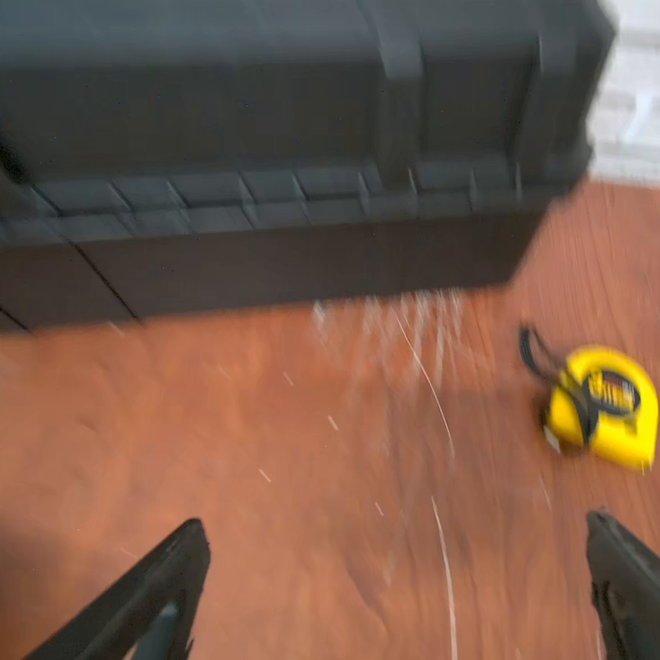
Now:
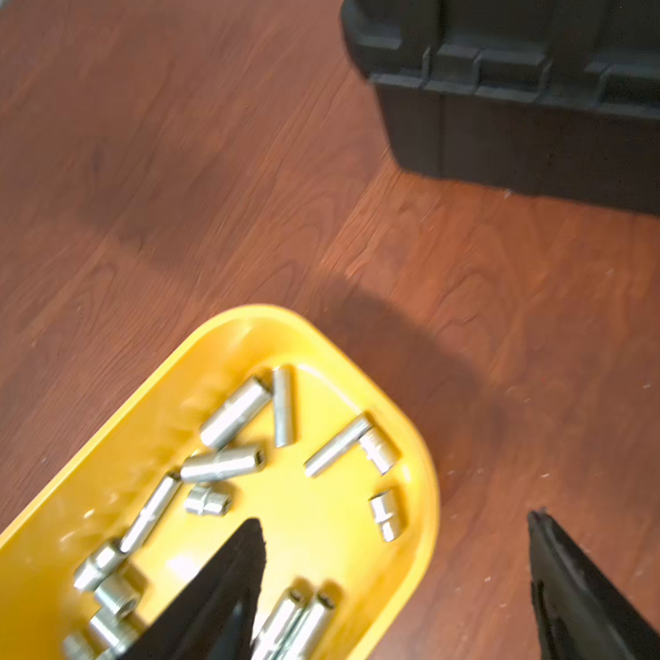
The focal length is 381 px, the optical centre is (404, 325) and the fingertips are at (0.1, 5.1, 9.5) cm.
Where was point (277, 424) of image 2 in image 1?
out of view
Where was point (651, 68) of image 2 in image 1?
[88, 187]
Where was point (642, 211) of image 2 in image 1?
[243, 305]
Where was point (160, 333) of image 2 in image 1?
out of view
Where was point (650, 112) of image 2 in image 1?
[113, 227]
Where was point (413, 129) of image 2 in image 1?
out of view
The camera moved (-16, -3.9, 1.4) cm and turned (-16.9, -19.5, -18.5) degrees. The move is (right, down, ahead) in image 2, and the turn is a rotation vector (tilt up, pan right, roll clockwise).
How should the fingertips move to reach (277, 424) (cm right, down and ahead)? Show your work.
Same point in image 1: out of view, so can't triangulate
Depth ~ 24.5 cm
Right of the camera ~ -8.2 cm
Down from the camera ~ 5.9 cm
Offset = (right, down, depth) - fingertips = (-8.2, 5.9, 24.5) - (0.1, 5.1, 9.5) = (-8.3, 0.8, 15.0) cm
Is that point where the fingertips would close? no
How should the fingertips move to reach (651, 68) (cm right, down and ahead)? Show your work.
Same point in image 1: (88, 187)
Lens distortion: small
Without the rotation = (88, 187) rotated by (16.9, 19.5, 18.5) degrees = (299, 4)
Shift in x = 299 - 651 = -352 px
Pixels from centre = 299 - 404 = -105 px
Depth = (focal length * move right - pixels from centre * move ahead) / shift = (381 * (-16) - (-105) * 1.4) / (-352) = (-6096 - (-147)) / (-352) = -5949 / (-352) = 16.9 cm
Right of the camera ~ 11.0 cm
Down from the camera ~ -10.6 cm
Offset = (right, down, depth) - fingertips = (11.0, -10.6, 16.9) - (0.1, 5.1, 9.5) = (10.9, -15.7, 7.4) cm
Is that point where the fingertips would close? no
